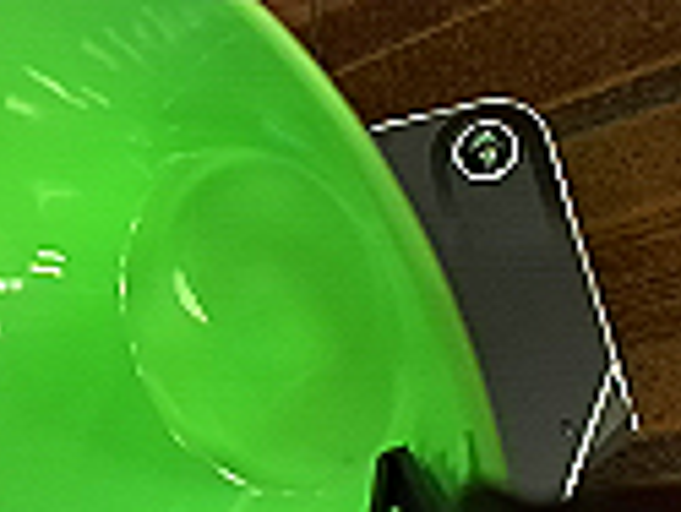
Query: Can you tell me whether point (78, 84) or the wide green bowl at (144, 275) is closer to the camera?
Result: point (78, 84)
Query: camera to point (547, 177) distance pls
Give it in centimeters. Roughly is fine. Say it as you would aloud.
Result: forty-three centimetres
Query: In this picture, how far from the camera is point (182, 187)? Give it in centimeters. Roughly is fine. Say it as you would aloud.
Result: seventeen centimetres
